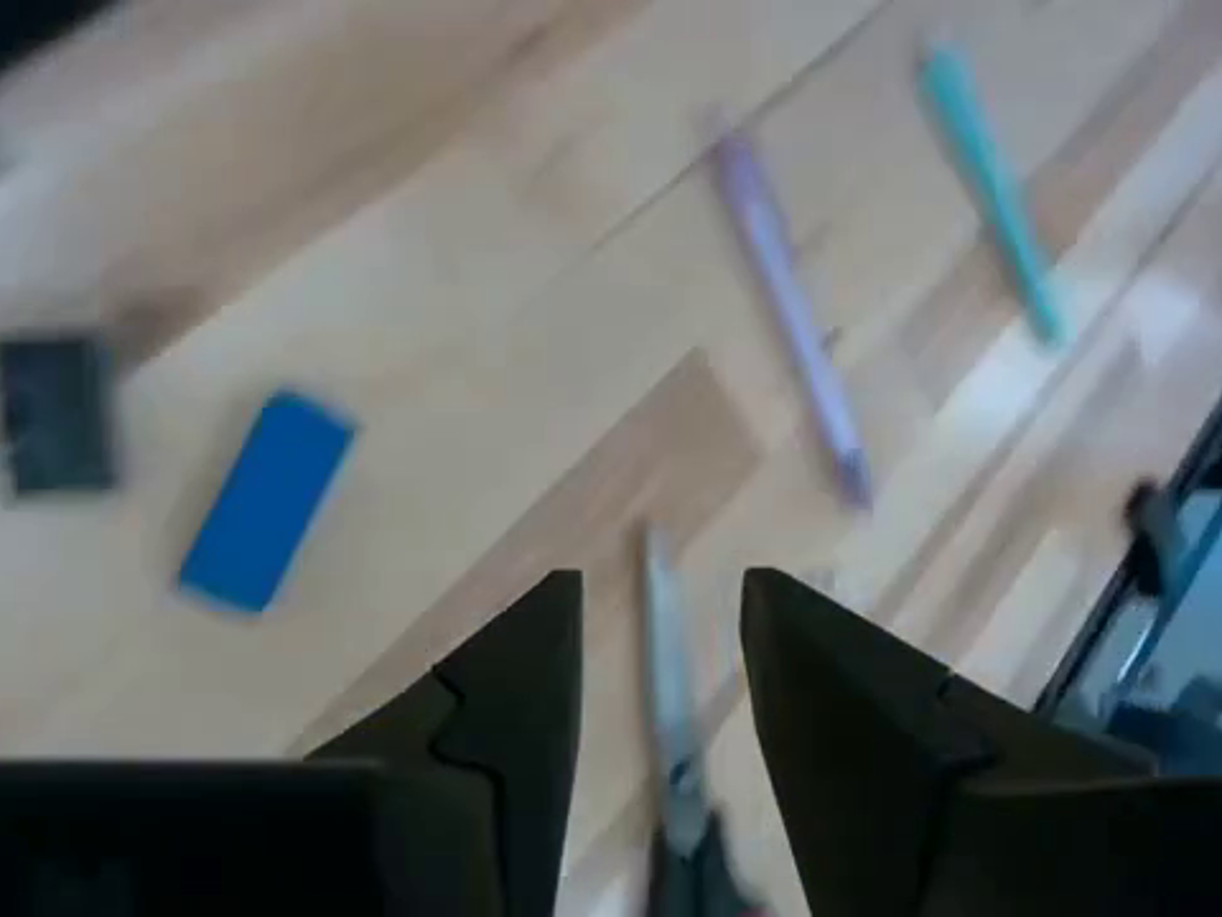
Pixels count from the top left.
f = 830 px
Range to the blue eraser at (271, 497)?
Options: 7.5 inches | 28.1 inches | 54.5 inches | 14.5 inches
7.5 inches

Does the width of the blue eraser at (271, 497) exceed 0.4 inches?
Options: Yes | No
Yes

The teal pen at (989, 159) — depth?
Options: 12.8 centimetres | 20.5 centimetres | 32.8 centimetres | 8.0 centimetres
32.8 centimetres

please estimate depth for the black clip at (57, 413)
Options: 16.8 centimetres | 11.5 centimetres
16.8 centimetres

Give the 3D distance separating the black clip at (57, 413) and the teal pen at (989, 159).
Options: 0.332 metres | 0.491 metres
0.332 metres

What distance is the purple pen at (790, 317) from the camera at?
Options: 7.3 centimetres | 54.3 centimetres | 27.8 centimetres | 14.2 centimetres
27.8 centimetres

